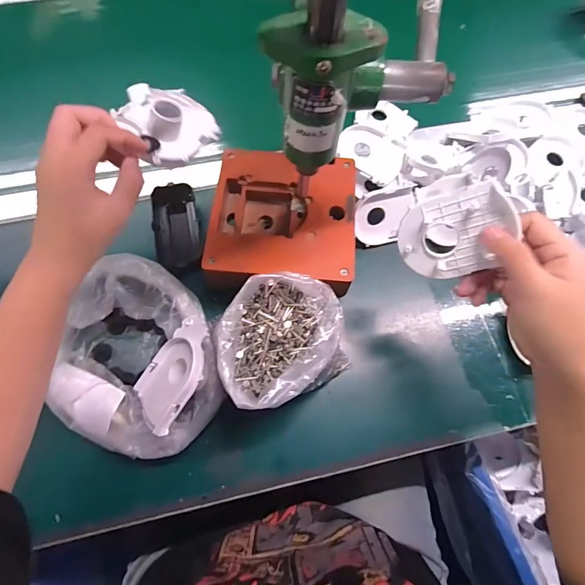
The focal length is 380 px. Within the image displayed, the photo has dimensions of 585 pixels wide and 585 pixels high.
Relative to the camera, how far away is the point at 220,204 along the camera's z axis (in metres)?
0.399

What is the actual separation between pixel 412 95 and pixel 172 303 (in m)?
0.286

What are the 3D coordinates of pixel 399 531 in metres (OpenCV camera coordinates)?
(0.129, 0.289, 0.498)

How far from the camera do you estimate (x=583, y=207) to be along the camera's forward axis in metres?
0.451

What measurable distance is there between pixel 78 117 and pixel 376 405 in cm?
41.0

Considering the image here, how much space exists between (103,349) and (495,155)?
19.33 inches

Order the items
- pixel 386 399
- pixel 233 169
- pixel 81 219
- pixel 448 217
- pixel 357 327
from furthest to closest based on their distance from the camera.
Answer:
1. pixel 357 327
2. pixel 386 399
3. pixel 233 169
4. pixel 448 217
5. pixel 81 219

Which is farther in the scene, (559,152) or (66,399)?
(559,152)

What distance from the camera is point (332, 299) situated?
34.0cm

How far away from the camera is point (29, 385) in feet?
0.930

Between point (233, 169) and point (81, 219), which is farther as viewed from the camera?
point (233, 169)

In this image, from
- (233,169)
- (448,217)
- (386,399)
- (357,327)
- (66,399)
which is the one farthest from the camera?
(357,327)

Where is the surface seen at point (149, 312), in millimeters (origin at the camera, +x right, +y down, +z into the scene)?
(-151, 18, 398)

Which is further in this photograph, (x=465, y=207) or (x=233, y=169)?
(x=233, y=169)

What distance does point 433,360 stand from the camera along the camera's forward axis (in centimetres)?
43.6

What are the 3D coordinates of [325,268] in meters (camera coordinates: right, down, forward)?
(0.033, -0.027, 0.382)

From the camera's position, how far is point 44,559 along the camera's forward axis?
0.474 metres

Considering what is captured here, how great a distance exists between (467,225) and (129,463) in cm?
36.8

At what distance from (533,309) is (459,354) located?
6.50 inches

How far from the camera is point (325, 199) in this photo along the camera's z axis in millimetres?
402

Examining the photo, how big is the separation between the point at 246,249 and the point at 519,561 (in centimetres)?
49.1

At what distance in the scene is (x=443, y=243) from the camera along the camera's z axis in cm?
29.4

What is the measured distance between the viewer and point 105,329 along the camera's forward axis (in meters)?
0.413
